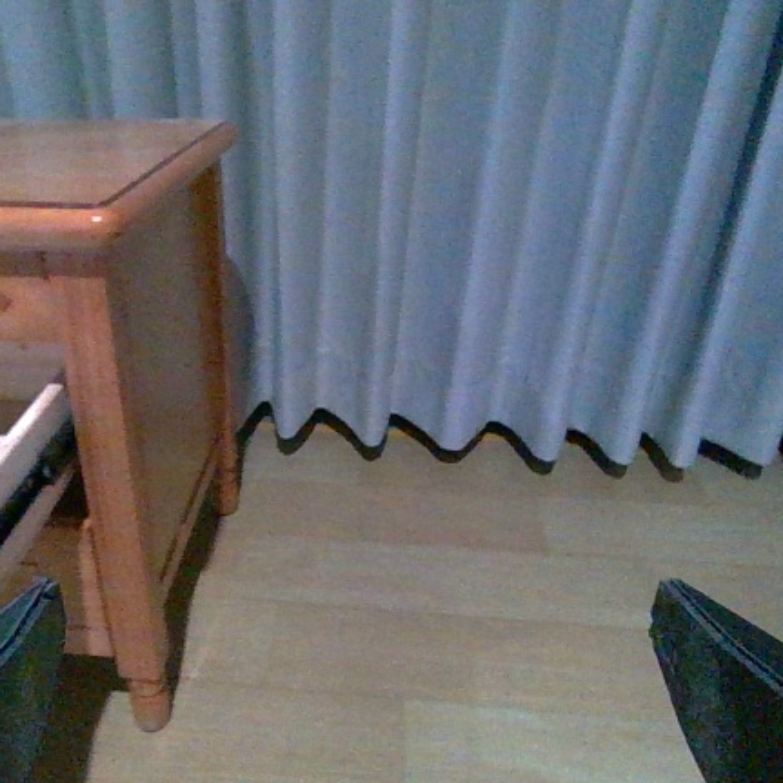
The nightstand at (133, 362) is on the left or the right of the end effector? Format: JSON
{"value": "left"}

What is the forward (approach-axis) distance from the jaw tips to the nightstand at (133, 362)? Give it in m. Format: JSON
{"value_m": 0.402}

